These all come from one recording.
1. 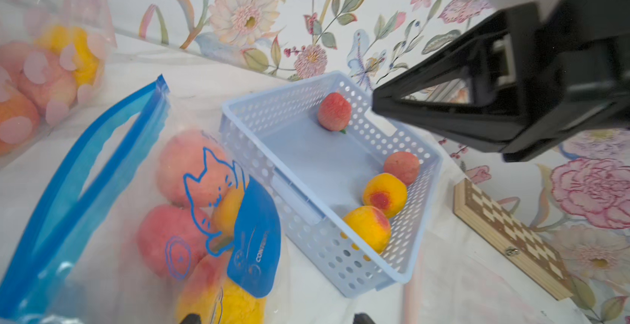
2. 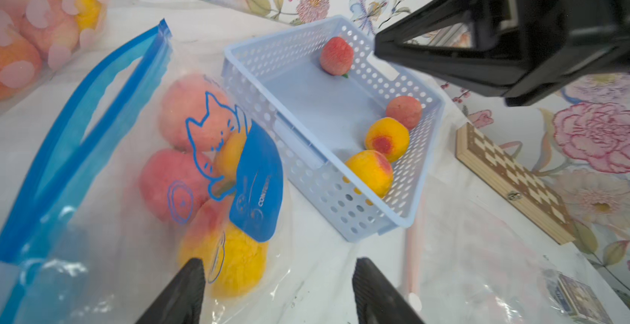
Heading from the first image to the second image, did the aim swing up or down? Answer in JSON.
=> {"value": "down"}
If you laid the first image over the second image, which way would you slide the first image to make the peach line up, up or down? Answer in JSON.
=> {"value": "up"}
